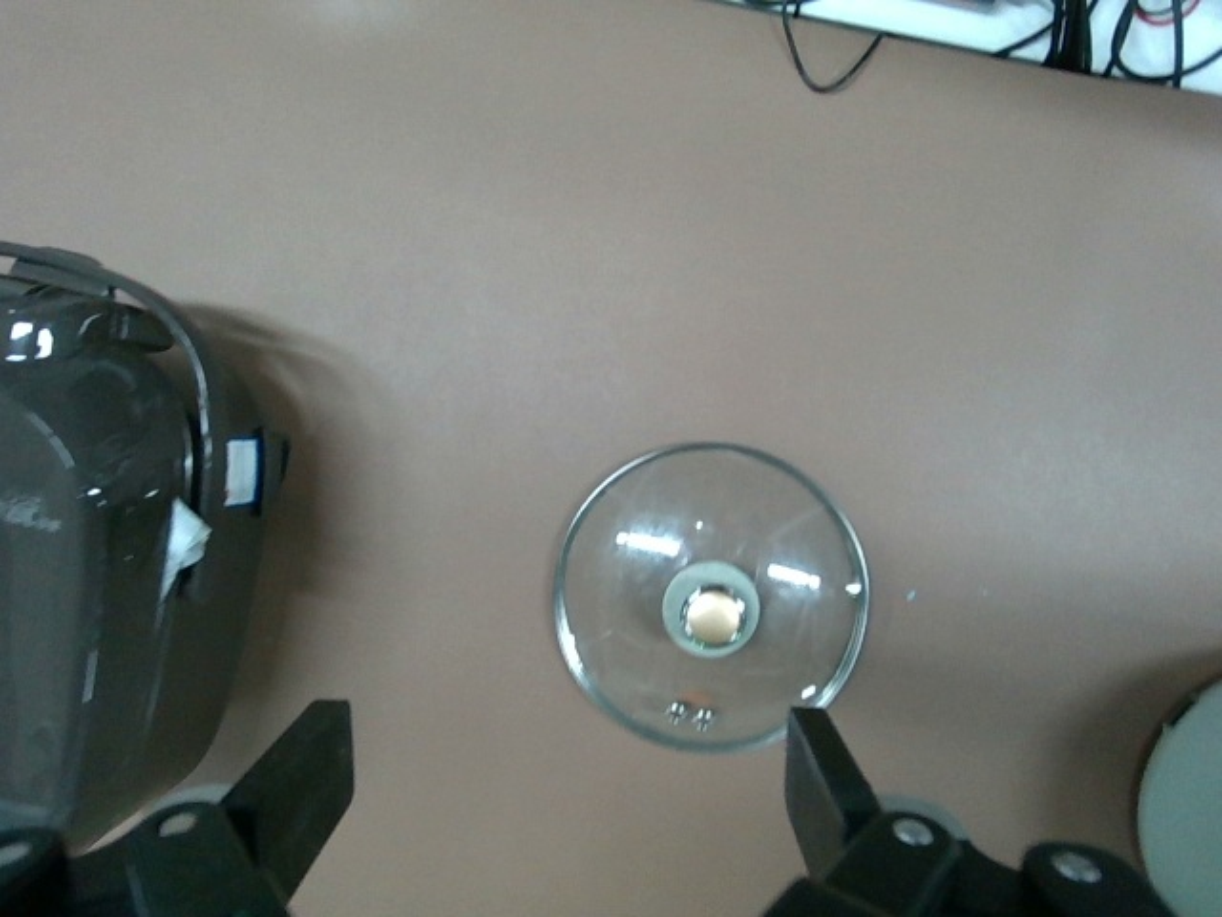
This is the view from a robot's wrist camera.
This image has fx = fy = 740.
width of the lid at pixel (715, 583)? Report lengths in mm. Leave out the unit.
=> 240
How far is the lid at pixel (715, 583) from me, looking through this camera? Report lengths in mm. Leave out the unit.
=> 529
